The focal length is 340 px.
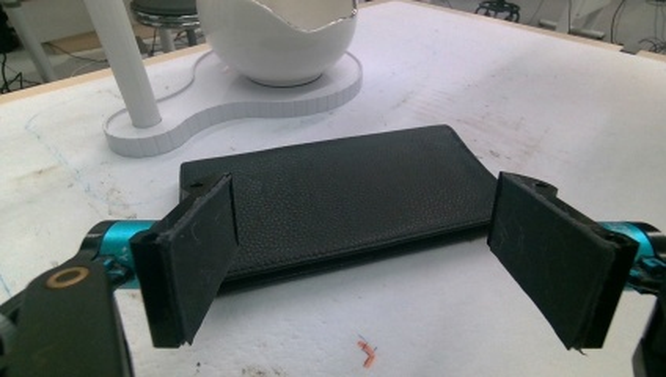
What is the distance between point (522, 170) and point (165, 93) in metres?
0.314

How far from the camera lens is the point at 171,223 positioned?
7.0 cm

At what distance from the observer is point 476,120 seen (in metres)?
0.305

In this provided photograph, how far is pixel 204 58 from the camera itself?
1.177ft

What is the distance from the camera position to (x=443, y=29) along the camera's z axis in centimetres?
51.8

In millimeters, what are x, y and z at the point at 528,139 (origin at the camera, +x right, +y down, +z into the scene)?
(164, -42, 284)

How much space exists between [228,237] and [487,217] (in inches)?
5.72

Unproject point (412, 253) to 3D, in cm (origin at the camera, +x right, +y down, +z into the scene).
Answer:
(4.3, 3.6, 18.7)

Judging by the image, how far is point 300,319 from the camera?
0.156m

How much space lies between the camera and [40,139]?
0.256 meters

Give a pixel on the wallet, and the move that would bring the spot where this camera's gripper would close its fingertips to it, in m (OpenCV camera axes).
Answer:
(330,201), offset (-0.011, 0.000, 0.078)

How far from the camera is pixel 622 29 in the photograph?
2.377m

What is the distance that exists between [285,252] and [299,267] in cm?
1.1

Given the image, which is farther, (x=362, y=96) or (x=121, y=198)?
(x=362, y=96)

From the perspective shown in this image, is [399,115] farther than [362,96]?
No

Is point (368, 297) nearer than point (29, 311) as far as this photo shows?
No

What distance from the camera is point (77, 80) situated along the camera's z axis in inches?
13.43

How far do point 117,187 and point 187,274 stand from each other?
7.19 inches
